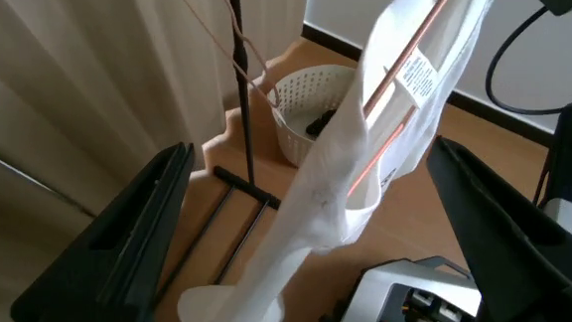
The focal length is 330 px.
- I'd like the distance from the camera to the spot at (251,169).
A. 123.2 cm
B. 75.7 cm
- A
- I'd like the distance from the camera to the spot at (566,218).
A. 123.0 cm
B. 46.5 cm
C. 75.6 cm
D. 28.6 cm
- B
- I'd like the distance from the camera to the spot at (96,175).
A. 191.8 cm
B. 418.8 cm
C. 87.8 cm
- C
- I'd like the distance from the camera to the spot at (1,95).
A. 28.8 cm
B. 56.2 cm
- B
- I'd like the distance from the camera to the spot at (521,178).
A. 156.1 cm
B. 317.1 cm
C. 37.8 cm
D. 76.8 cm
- A
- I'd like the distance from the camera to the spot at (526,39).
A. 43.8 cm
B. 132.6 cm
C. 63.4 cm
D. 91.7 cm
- B
